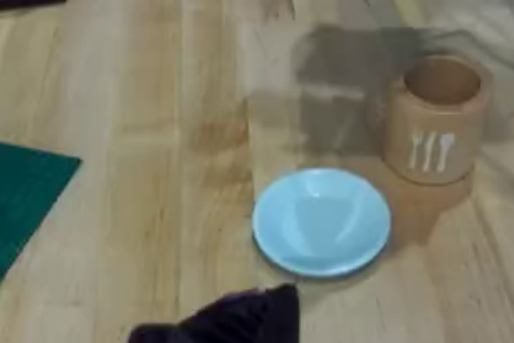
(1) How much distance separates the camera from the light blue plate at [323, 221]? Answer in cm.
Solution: It's roughly 36.0 centimeters from the lens.
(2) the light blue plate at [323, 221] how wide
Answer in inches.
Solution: Just about 3.1 inches.
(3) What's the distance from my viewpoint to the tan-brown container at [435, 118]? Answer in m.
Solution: 0.339 meters, roughly.
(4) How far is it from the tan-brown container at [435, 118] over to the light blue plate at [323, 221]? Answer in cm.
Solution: About 8.6 centimeters, straight-line.
